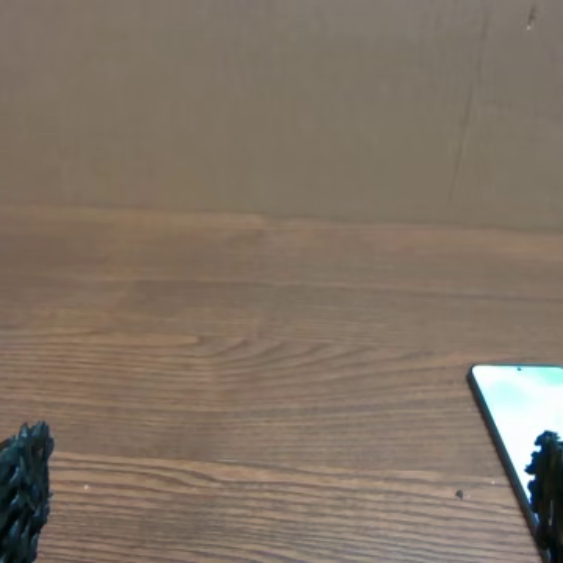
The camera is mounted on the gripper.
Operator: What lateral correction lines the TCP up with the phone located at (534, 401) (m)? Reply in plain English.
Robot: The lateral move that lines the hand up with the phone located at (534, 401) is 0.162 metres to the right.
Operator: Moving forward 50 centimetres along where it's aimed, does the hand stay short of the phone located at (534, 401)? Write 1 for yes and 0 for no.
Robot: 0
